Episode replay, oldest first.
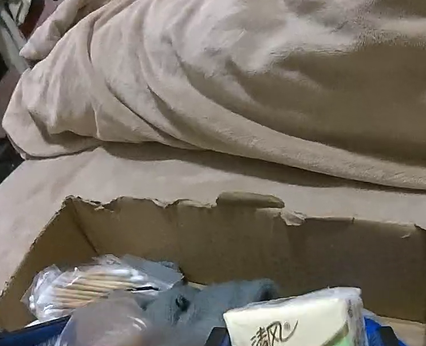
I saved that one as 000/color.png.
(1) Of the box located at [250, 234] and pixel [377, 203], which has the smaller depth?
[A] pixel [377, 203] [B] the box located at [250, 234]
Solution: B
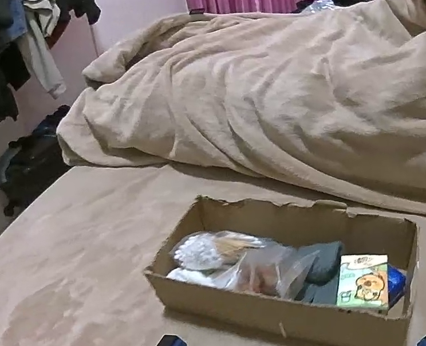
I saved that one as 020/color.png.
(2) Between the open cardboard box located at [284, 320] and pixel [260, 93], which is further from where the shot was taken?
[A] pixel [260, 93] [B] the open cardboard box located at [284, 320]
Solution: A
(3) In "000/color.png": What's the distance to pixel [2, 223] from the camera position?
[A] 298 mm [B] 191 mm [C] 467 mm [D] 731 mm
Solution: C
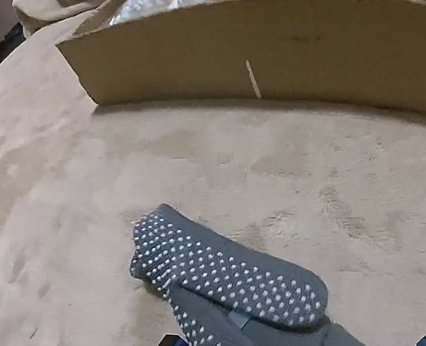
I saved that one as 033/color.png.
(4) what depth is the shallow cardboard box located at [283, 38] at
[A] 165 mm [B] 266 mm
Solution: A
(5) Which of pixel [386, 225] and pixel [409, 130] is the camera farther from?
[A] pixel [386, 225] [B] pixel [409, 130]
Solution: B
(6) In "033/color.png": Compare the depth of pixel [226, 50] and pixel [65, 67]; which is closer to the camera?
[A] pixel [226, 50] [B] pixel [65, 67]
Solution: A
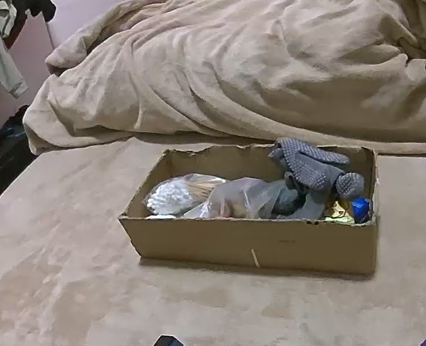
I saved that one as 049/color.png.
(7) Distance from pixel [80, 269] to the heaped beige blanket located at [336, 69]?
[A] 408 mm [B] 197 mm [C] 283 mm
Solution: A
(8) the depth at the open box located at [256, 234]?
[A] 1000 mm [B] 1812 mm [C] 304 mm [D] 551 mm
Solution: C
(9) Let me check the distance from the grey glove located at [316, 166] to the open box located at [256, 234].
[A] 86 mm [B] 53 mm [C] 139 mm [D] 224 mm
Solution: A
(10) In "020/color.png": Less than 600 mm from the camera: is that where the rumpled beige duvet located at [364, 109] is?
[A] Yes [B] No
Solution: A
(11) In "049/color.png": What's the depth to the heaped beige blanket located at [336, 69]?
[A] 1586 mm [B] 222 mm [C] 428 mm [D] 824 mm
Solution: C
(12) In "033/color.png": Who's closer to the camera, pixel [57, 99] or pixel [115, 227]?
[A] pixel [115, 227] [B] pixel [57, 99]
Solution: A
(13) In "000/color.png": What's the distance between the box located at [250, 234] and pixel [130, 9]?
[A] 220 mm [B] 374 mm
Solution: B
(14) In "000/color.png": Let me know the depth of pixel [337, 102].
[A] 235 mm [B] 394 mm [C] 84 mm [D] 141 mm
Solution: A
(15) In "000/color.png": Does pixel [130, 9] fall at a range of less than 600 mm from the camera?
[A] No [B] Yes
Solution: B
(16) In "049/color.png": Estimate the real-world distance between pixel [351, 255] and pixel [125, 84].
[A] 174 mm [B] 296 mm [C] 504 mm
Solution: C
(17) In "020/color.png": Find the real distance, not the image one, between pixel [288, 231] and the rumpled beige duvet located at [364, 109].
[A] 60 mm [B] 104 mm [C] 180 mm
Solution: C
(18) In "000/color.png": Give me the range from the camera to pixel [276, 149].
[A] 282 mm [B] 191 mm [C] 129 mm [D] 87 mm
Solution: A
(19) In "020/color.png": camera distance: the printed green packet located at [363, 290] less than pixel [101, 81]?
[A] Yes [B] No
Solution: A
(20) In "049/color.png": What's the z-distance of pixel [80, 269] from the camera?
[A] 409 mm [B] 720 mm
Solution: A
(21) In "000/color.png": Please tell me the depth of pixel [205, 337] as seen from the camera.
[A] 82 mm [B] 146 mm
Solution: B
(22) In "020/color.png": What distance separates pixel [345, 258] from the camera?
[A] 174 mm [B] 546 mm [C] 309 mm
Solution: C
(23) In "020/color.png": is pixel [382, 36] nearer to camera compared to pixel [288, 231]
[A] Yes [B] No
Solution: B
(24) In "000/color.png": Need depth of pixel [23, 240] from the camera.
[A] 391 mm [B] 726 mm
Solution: A
